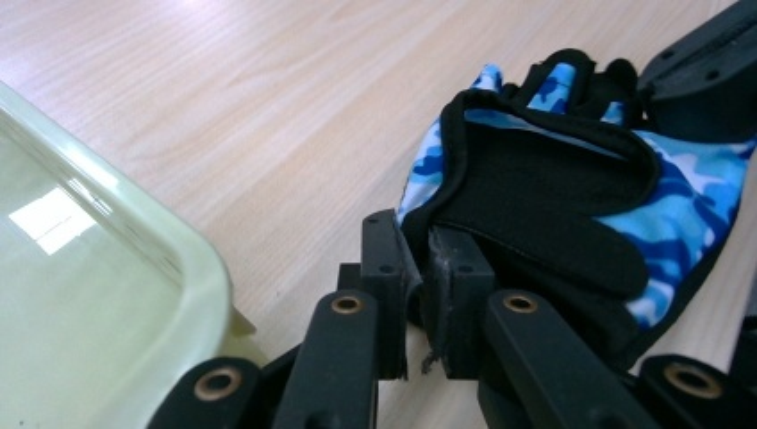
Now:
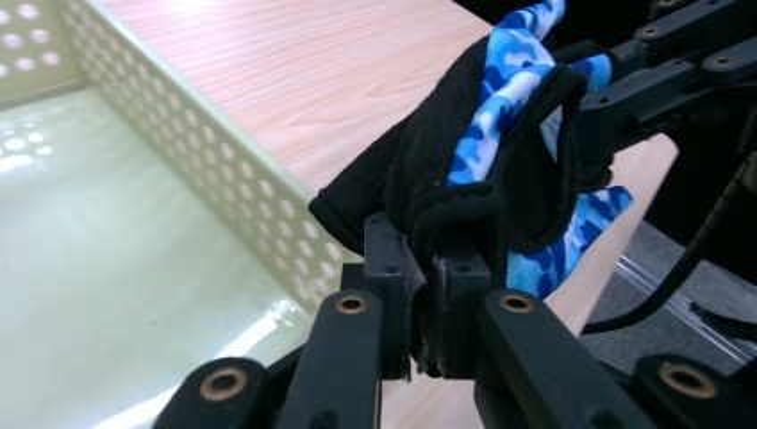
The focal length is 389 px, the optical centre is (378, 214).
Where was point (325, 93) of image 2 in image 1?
[276, 33]
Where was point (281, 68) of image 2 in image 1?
[216, 19]
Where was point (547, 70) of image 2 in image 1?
moved
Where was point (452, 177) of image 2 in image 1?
moved
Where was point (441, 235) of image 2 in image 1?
on the gripper
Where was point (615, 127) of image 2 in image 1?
moved
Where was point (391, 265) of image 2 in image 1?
on the gripper
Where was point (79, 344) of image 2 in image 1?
out of view
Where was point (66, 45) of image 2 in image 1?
out of view
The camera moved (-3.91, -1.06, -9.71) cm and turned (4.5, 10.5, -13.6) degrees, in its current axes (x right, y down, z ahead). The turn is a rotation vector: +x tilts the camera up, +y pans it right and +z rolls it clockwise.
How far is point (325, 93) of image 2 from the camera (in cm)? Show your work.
Match in image 1: (276, 33)
Lens distortion: small
With the camera's turn undone = (276, 33) rotated by (-4.5, -10.5, 13.6) degrees = (245, 32)
Parallax in x = 245 - 325 = -80 px
Pixels from centre = 245 - 378 = -133 px
Depth = (focal length × move right - pixels from centre × move ahead) / parallax = (389 × (-3.91) - (-133) × (-9.71)) / (-80) = (-1520.99 - 1291.43) / (-80) = -2812.42 / (-80) = 35.2 cm
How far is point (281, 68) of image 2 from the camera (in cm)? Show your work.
Match in image 1: (216, 19)
Lens distortion: small
With the camera's turn undone = (216, 19) rotated by (-4.5, -10.5, 13.6) degrees = (186, -1)
Parallax in x = 186 - 281 = -95 px
Pixels from centre = 186 - 378 = -192 px
Depth = (focal length × move right - pixels from centre × move ahead) / parallax = (389 × (-3.91) - (-192) × (-9.71)) / (-95) = (-1520.99 - 1864.32) / (-95) = -3385.31 / (-95) = 35.6 cm
